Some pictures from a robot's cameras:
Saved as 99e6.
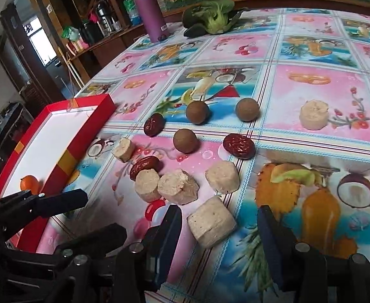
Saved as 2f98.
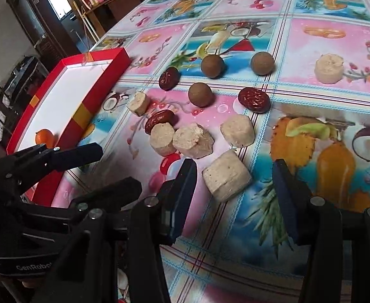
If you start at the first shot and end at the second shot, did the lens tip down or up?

down

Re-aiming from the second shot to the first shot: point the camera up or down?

up

